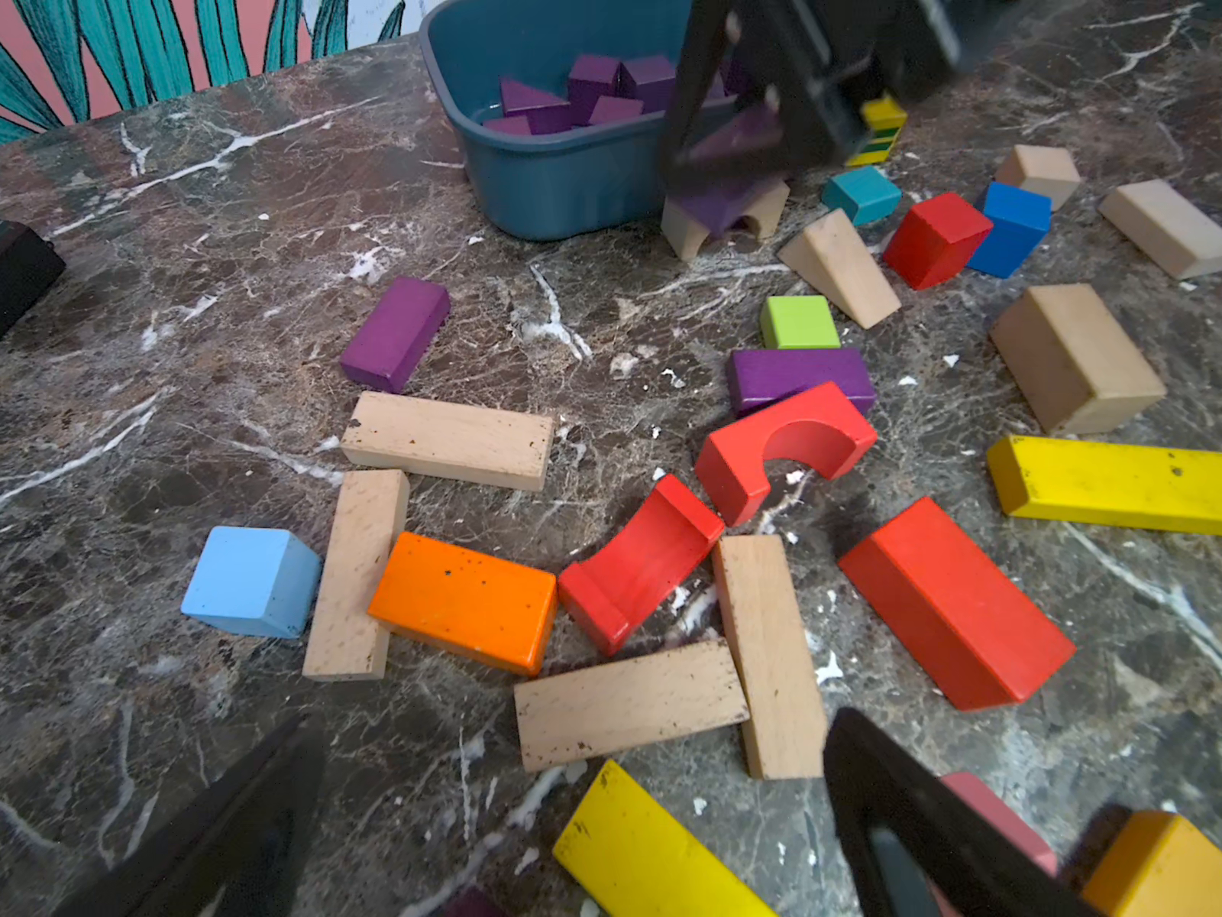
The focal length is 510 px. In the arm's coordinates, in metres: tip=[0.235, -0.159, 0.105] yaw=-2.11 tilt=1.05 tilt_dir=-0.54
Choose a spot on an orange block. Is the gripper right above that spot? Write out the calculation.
Orange block: pixel (465, 599)
Spot straight below the gripper: (573, 762)
Gap right in the picture ~ -0.036 m
Gap up in the picture ~ 0.044 m
Picture right, in the arm's axes = (cos(yaw), sin(yaw)) = (cos(-2.11), sin(-2.11)) = (-0.513, -0.858)
Picture up, in the arm's axes = (-sin(yaw), cos(yaw)) = (0.858, -0.513)
Move = gap right * picture right + gap up * picture up = -0.036 * (-0.513, -0.858) + 0.044 * (0.858, -0.513) = (0.056, 0.008) m
Goal = tip + move = (0.235, -0.159) + (0.056, 0.008) = (0.291, -0.151) m
Distance to move = sqrt(0.056**2 + 0.008**2) = 0.057 m
Lined up (within 0.02 m)? 0.057 >= 0.02, so no
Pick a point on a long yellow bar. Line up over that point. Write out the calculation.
Long yellow bar: pixel (1133, 484)
Spot straight below the gripper: (573, 762)
Gap right in the picture ~ 0.224 m
Gap up in the picture ~ 0.089 m
Picture right, in the arm's axes = (cos(yaw), sin(yaw)) = (cos(-2.11), sin(-2.11)) = (-0.513, -0.858)
Picture up, in the arm's axes = (-sin(yaw), cos(yaw)) = (0.858, -0.513)
Move = gap right * picture right + gap up * picture up = 0.224 * (-0.513, -0.858) + 0.089 * (0.858, -0.513) = (-0.039, -0.238) m
Goal = tip + move = (0.235, -0.159) + (-0.039, -0.238) = (0.196, -0.397) m
Distance to move = sqrt((-0.039)**2 + (-0.238)**2) = 0.241 m
Lined up already (within 0.02 m)? 0.241 >= 0.02, so no
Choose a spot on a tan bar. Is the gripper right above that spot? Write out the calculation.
Tan bar: pixel (358, 573)
Spot straight below the gripper: (573, 762)
Gap right in the picture ~ -0.080 m
Gap up in the picture ~ 0.058 m
Picture right, in the arm's axes = (cos(yaw), sin(yaw)) = (cos(-2.11), sin(-2.11)) = (-0.513, -0.858)
Picture up, in the arm's axes = (-sin(yaw), cos(yaw)) = (0.858, -0.513)
Move = gap right * picture right + gap up * picture up = -0.080 * (-0.513, -0.858) + 0.058 * (0.858, -0.513) = (0.091, 0.039) m
Goal = tip + move = (0.235, -0.159) + (0.091, 0.039) = (0.326, -0.120) m
Distance to move = sqrt(0.091**2 + 0.039**2) = 0.099 m
Lined up (within 0.02 m)? 0.099 >= 0.02, so no
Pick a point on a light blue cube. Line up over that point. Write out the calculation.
Light blue cube: pixel (251, 579)
Spot straight below the gripper: (573, 762)
Gap right in the picture ~ -0.110 m
Gap up in the picture ~ 0.051 m
Picture right, in the arm's axes = (cos(yaw), sin(yaw)) = (cos(-2.11), sin(-2.11)) = (-0.513, -0.858)
Picture up, in the arm's axes = (-sin(yaw), cos(yaw)) = (0.858, -0.513)
Move = gap right * picture right + gap up * picture up = -0.110 * (-0.513, -0.858) + 0.051 * (0.858, -0.513) = (0.100, 0.068) m
Goal = tip + move = (0.235, -0.159) + (0.100, 0.068) = (0.335, -0.091) m
Distance to move = sqrt(0.100**2 + 0.068**2) = 0.121 m
Lined up already (within 0.02 m)? 0.121 >= 0.02, so no
